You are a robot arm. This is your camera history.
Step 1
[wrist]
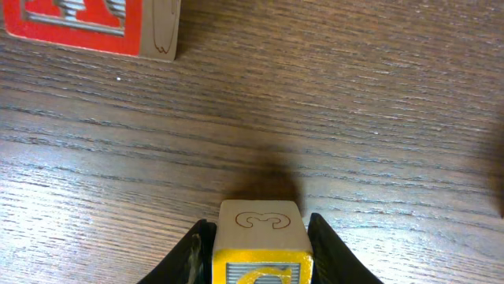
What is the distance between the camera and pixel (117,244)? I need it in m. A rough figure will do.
0.11 m
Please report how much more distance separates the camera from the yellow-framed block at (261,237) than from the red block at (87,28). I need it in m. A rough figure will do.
0.02 m
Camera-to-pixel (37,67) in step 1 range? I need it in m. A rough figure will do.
0.09 m
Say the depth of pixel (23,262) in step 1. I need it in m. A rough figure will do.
0.11 m
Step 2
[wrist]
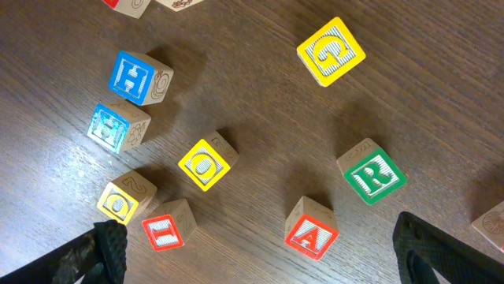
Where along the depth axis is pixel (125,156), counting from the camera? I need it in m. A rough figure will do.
0.24 m
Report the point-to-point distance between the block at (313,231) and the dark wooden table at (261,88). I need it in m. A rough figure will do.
0.11 m
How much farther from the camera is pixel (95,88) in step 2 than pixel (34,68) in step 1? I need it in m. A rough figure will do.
0.14 m
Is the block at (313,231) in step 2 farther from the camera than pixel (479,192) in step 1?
yes
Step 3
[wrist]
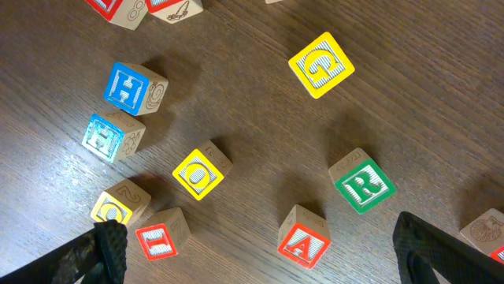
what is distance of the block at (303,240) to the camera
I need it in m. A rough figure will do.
0.19 m
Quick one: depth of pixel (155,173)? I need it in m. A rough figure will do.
0.23 m
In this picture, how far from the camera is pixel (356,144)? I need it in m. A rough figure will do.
0.20 m
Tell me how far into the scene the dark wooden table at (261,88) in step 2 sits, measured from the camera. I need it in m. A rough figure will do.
0.20 m
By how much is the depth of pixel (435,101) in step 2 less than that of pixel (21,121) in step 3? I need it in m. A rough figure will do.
0.07 m
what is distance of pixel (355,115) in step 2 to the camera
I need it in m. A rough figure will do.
0.19 m
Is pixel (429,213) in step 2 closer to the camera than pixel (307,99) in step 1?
no
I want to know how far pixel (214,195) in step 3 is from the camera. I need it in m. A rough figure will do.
0.23 m
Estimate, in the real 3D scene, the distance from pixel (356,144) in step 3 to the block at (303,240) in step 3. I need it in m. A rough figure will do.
0.08 m
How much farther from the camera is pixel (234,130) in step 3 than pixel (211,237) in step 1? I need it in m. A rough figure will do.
0.12 m
